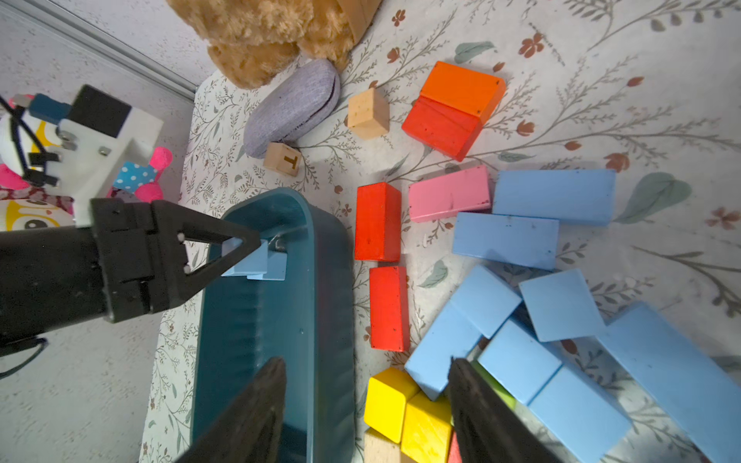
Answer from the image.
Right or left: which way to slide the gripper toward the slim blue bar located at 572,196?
right
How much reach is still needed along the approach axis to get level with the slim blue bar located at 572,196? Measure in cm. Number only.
8.4
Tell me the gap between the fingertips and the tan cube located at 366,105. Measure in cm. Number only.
20.9
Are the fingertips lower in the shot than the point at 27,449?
no
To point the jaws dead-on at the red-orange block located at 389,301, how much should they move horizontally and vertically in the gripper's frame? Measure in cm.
1.6 to the right, 5.5 down
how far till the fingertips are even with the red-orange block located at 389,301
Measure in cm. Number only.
9.9
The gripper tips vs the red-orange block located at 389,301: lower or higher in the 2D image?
lower
